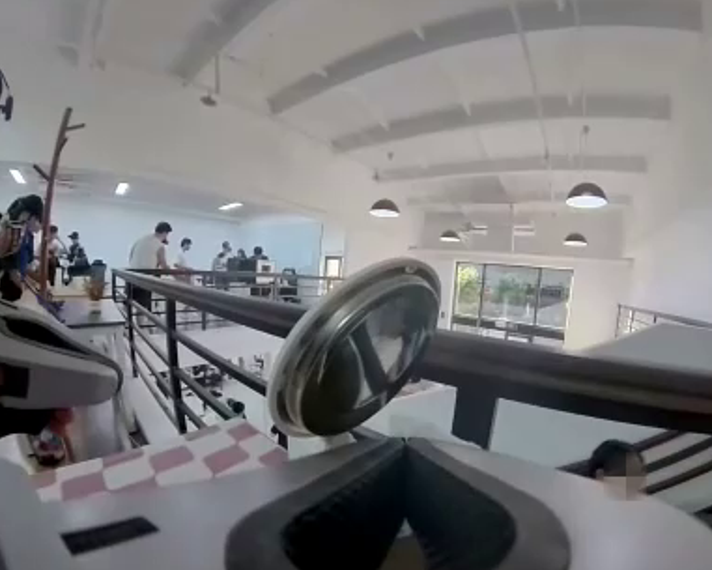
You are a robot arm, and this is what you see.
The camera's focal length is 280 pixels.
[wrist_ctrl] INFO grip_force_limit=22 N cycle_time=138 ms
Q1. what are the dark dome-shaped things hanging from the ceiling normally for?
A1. lighting the room

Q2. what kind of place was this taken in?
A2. It's a large, white-walled indoor space with a high ceiling, seen from an upper level.

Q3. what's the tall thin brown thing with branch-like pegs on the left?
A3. a coat rack

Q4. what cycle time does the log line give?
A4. The cycle time is 138 ms.

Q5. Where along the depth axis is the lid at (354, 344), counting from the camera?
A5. 0.14 meters

